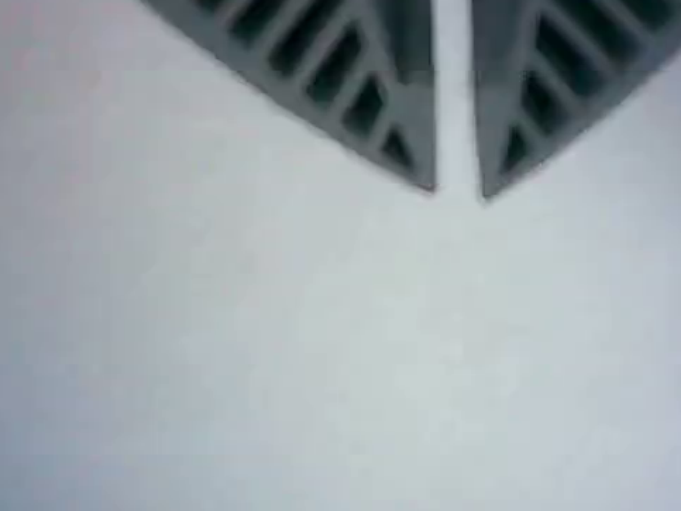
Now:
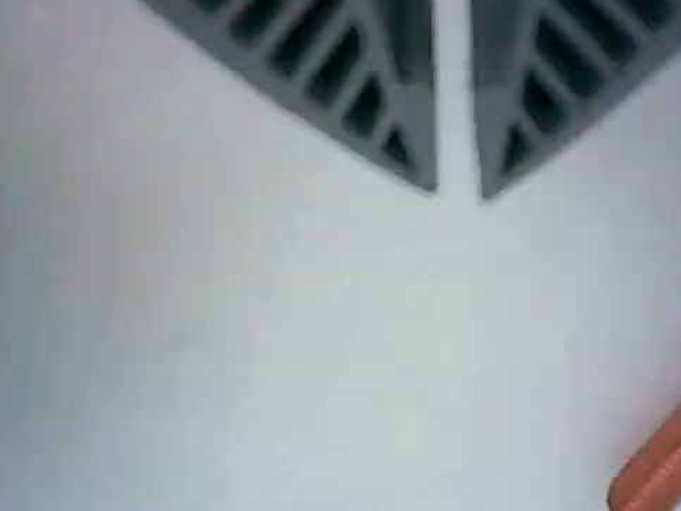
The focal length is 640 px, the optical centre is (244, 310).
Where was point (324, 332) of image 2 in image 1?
[187, 320]
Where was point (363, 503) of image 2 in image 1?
[234, 484]
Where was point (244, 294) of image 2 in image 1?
[103, 290]
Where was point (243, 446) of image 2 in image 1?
[110, 444]
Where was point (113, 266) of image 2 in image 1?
out of view
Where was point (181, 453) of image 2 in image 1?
[46, 460]
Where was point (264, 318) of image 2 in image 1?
[125, 312]
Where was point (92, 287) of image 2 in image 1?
out of view
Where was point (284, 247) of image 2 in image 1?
[142, 239]
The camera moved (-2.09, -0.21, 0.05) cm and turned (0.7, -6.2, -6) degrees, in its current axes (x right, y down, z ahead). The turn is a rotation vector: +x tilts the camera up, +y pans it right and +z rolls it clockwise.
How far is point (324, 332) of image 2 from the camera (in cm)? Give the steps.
Same point in image 1: (187, 320)
Lens distortion: small
Corrected for the turn = (187, 320) rotated by (-0.7, 6.2, 6) degrees = (255, 325)
Parallax in x = 255 - 324 = -69 px
Pixels from centre = 255 - 244 = 11 px
Depth = (focal length * move right - pixels from centre * move ahead) / parallax = (640 * (-2.09) - 11 * 0.05) / (-69) = (-1337.6 - 0.55) / (-69) = -1338.15 / (-69) = 19.4 cm
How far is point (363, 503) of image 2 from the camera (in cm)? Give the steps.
Same point in image 1: (234, 484)
Lens distortion: small
Corrected for the turn = (234, 484) rotated by (-0.7, 6.2, 6) degrees = (285, 495)
Parallax in x = 285 - 363 = -78 px
Pixels from centre = 285 - 244 = 41 px
Depth = (focal length * move right - pixels from centre * move ahead) / parallax = (640 * (-2.09) - 41 * 0.05) / (-78) = (-1337.6 - 2.05) / (-78) = -1339.65 / (-78) = 17.2 cm
